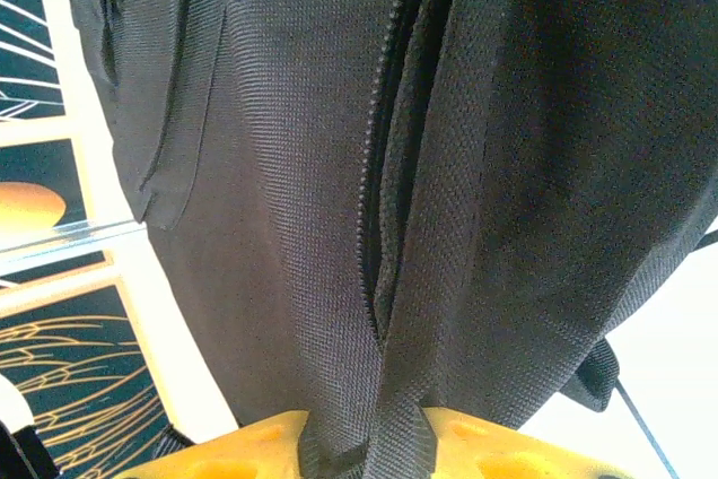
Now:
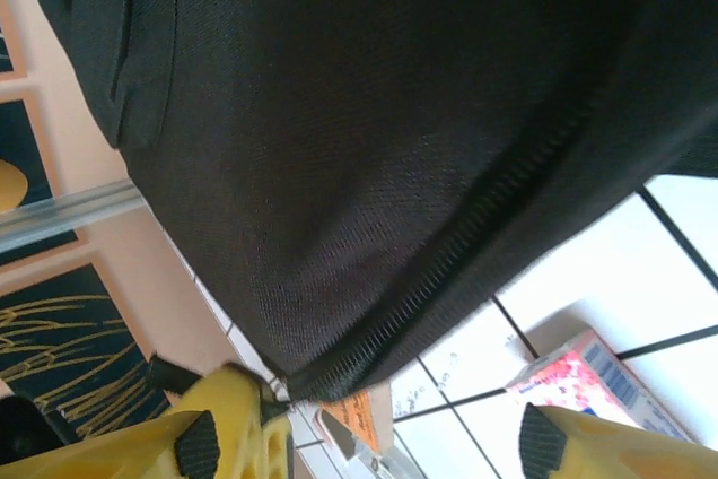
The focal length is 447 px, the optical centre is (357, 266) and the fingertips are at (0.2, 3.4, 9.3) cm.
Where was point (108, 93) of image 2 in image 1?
[138, 187]
